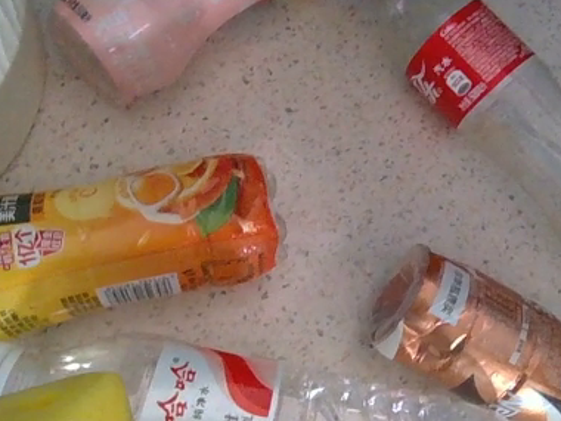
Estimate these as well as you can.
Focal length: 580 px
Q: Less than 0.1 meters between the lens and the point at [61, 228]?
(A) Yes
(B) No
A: B
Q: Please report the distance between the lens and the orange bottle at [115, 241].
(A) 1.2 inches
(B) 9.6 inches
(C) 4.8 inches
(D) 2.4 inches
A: B
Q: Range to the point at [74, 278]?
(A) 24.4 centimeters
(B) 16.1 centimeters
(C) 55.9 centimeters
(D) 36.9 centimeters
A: A
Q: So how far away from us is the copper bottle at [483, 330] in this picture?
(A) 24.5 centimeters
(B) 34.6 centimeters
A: A
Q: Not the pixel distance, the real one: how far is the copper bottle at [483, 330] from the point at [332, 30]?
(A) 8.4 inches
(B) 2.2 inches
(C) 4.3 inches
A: A
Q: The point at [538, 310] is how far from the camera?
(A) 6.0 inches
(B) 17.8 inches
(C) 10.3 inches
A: C
